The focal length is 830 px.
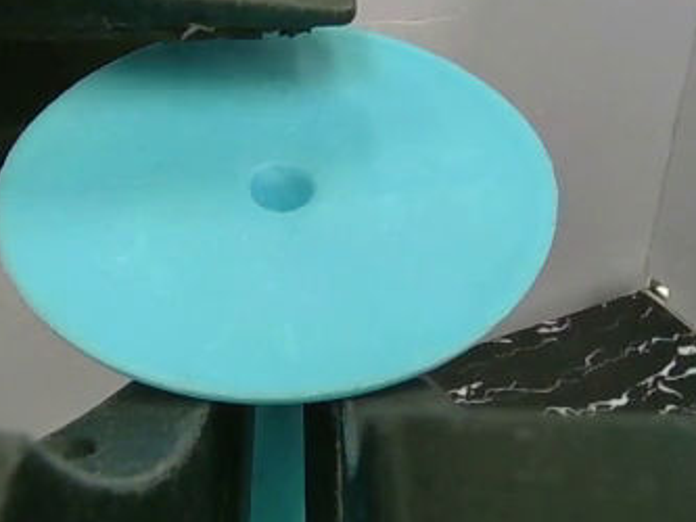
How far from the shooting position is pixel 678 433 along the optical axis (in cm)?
3.5

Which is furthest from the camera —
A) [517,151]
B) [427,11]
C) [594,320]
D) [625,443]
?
[594,320]

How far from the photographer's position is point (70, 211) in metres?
0.10

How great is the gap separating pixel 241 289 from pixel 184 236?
1.1cm

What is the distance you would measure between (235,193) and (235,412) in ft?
0.10

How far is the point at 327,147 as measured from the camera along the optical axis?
0.370 ft

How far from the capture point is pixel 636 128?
784mm

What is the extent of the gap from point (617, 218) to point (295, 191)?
784mm

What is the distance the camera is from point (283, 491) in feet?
0.34

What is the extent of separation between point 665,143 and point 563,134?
0.438 ft

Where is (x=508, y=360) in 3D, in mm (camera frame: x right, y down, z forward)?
(151, 92, 786)

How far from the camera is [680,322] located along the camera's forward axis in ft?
2.73

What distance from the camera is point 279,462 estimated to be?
0.10m

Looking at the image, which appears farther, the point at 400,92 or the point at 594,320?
the point at 594,320

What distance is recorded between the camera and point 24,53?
148 millimetres

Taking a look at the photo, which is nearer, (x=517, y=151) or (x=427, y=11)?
(x=517, y=151)

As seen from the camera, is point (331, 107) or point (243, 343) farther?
point (331, 107)

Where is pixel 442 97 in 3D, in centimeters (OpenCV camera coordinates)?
(1.4, -2.4, 12.0)

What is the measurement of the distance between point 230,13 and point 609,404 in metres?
0.69

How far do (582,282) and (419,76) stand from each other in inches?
30.61

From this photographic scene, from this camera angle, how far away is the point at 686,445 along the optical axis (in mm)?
34

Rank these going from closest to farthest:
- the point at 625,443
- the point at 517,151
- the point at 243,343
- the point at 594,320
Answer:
the point at 625,443, the point at 243,343, the point at 517,151, the point at 594,320

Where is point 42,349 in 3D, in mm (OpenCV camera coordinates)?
(-239, 69, 644)
